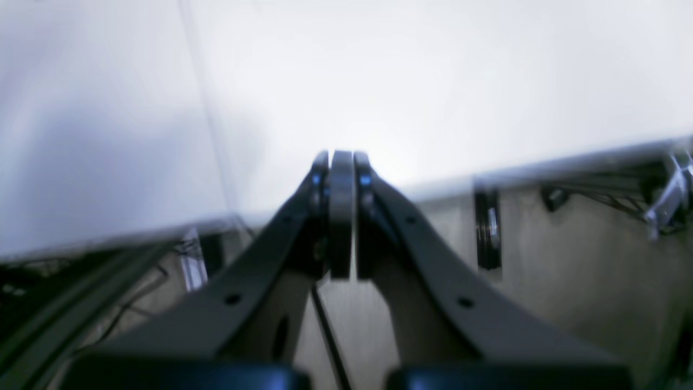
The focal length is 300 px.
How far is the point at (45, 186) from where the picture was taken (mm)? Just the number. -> 149
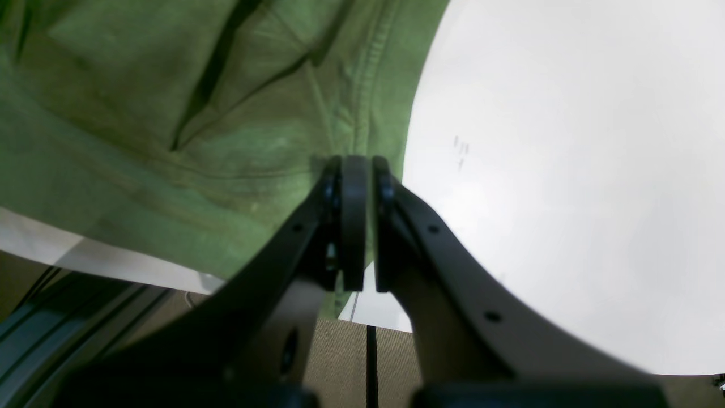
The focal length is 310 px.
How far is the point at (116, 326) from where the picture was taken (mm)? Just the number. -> 270
